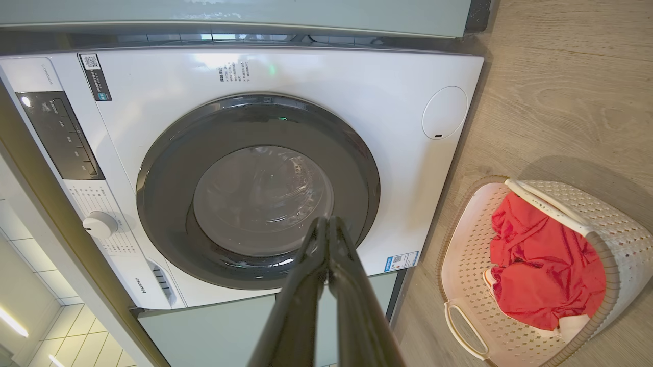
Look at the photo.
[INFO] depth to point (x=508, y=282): 44.6 cm.
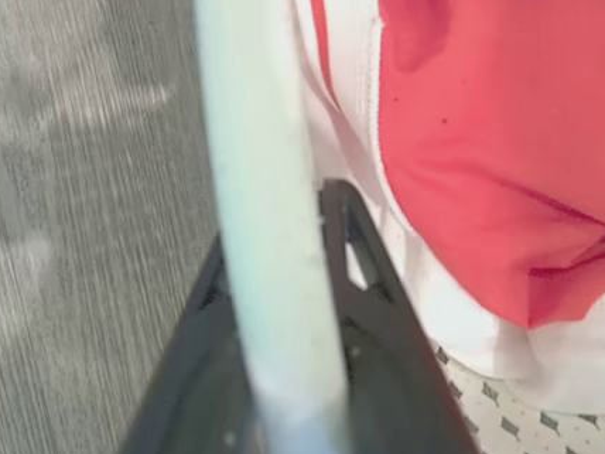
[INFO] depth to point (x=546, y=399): 21.0 cm.
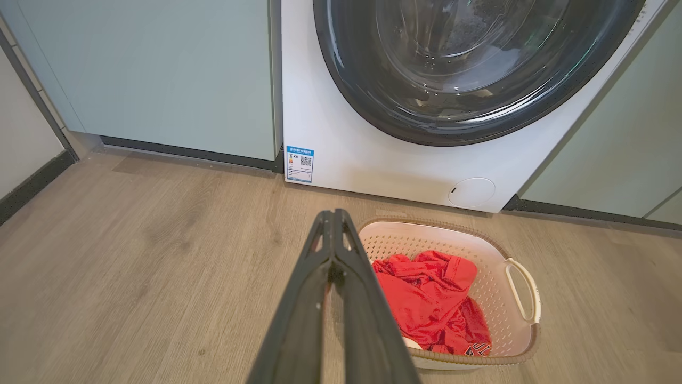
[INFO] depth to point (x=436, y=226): 50.3 cm.
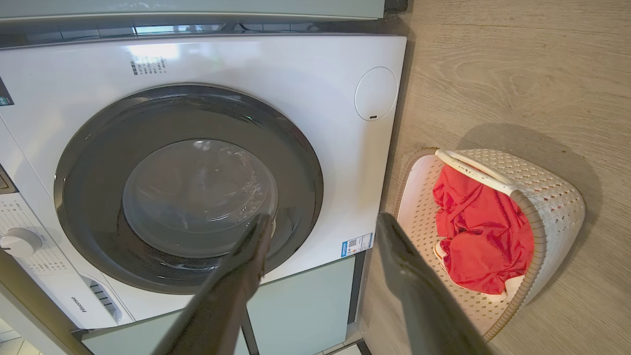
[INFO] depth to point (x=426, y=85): 55.7 cm.
